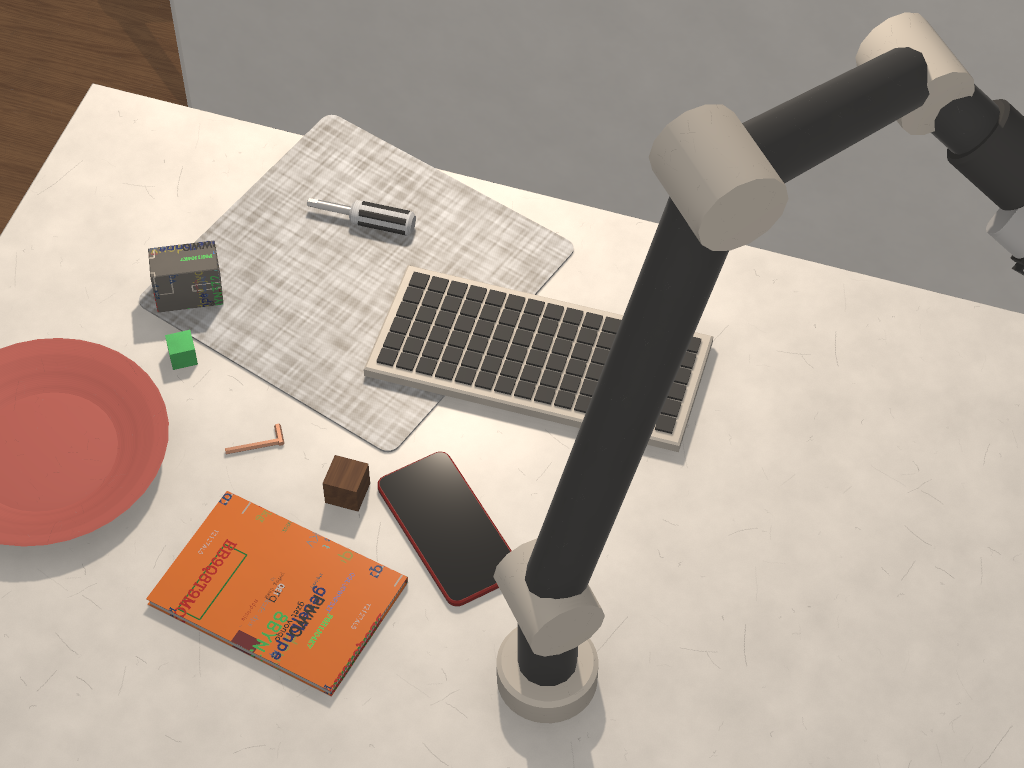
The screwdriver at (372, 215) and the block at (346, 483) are 1.0 ft apart.
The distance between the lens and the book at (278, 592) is 6.3 ft.
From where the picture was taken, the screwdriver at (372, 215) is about 7.1 ft away.
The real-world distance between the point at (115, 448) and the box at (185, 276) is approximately 0.6 ft.
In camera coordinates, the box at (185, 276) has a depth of 6.8 ft.
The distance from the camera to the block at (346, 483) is 6.5 ft.
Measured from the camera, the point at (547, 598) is 5.7 ft away.
